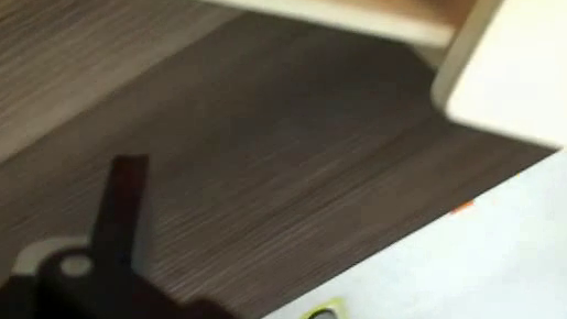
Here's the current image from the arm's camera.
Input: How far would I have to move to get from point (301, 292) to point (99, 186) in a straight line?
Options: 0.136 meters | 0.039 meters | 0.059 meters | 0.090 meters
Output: 0.136 meters
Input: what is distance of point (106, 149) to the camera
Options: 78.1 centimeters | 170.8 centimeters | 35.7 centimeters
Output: 35.7 centimeters
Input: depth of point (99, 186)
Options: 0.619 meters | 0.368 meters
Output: 0.368 meters
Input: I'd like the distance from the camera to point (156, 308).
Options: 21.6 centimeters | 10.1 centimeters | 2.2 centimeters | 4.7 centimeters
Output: 10.1 centimeters
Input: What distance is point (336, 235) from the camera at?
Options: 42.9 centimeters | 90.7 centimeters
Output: 42.9 centimeters
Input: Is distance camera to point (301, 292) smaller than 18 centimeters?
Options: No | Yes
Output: No
